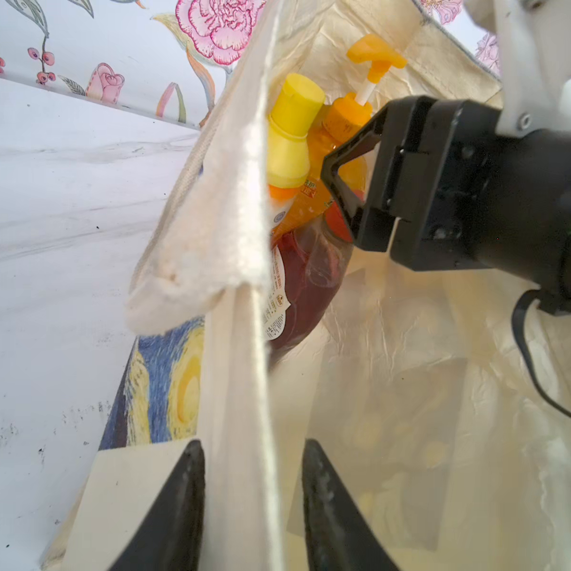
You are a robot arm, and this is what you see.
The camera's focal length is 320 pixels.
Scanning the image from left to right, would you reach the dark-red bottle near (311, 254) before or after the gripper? after
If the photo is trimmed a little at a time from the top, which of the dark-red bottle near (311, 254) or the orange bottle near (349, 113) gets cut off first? the orange bottle
